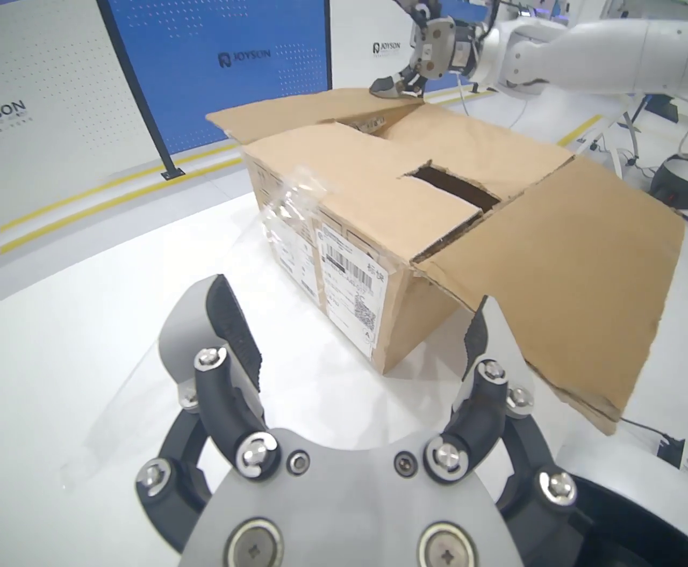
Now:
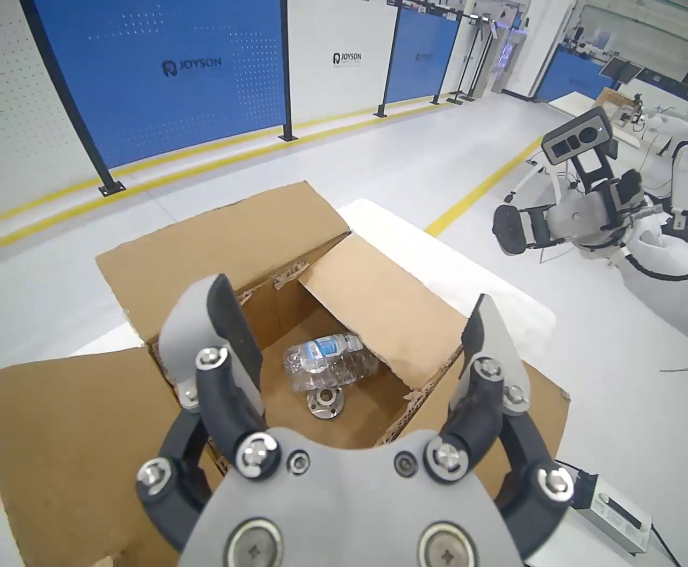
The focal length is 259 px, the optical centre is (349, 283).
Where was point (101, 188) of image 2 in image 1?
[163, 173]
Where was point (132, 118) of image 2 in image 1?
[192, 108]
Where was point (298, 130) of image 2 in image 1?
hidden
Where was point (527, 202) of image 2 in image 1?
hidden
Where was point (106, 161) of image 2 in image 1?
[168, 147]
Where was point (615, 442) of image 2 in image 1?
out of view
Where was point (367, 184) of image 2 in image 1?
hidden
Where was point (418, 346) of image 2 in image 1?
[514, 172]
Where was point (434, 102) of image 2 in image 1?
[474, 91]
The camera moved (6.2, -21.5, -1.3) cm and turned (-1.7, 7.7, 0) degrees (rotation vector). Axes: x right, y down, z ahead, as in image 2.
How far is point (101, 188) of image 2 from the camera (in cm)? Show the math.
Same point in image 1: (163, 173)
Lens distortion: too large to triangulate
Depth by eye ≈ 159.8 cm
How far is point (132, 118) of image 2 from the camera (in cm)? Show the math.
Same point in image 1: (192, 108)
Lens distortion: too large to triangulate
Depth by eye ≈ 150.3 cm
